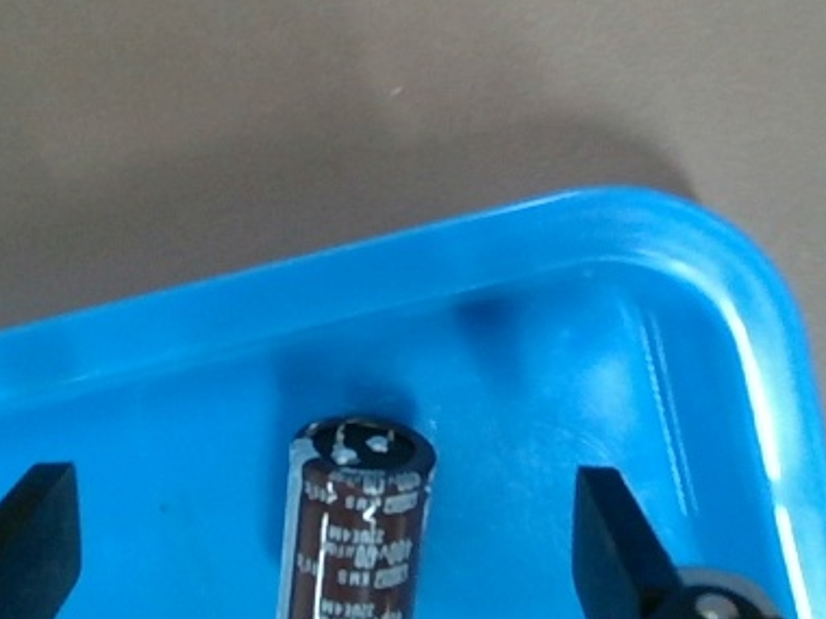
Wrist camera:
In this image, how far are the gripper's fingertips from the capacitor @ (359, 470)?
~1.1cm
